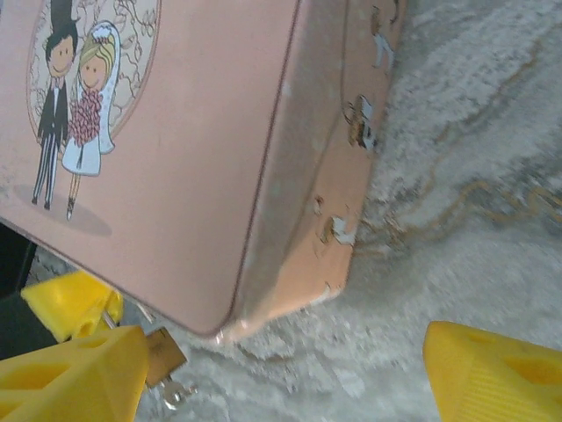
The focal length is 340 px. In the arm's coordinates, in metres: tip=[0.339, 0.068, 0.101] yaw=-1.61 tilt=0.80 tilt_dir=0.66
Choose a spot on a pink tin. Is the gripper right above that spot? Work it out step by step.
Pink tin: at (176, 176)
Spot straight below the gripper: (383, 304)
Offset right in the picture ≈ -0.042 m
Offset up in the picture ≈ 0.051 m
Picture right, in the arm's axes = (cos(yaw), sin(yaw)) = (cos(-1.61), sin(-1.61)) = (-0.039, -0.999)
Picture up, in the arm's axes = (-sin(yaw), cos(yaw)) = (0.999, -0.039)
Move = offset right · picture right + offset up · picture up = -0.042 · (-0.039, -0.999) + 0.051 · (0.999, -0.039) = (0.053, 0.040) m
Target = tip + move = (0.339, 0.068) + (0.053, 0.040) = (0.392, 0.108) m
Distance to move = √(0.053² + 0.040²) = 0.066 m
Lined up (within 0.02 m)? 0.066 ≥ 0.02, so no
